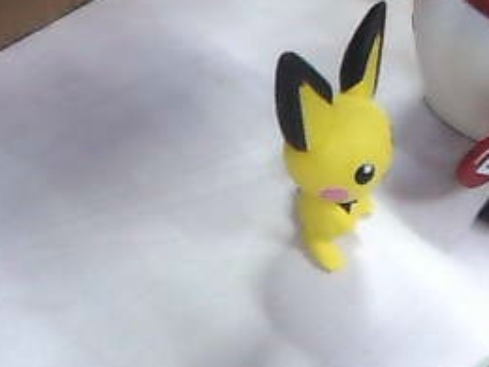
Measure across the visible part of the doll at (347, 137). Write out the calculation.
Actual size ≈ 3.1 cm
Opposite edges: (284, 141), (391, 135)
Size in the image = √((391 - 284)² + (141 - 135)²) = 107 px
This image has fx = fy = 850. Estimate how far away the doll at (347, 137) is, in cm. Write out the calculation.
Distance = focal length · actual size / size in the image = 850 · 3.1 / 107 = 24.6 cm
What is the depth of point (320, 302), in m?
0.246
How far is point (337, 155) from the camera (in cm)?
23.3
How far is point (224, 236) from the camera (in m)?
0.266
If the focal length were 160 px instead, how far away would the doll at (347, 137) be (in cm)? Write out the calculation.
Distance = focal length · actual size / size in the image = 160 · 3.1 / 107 = 4.6 cm
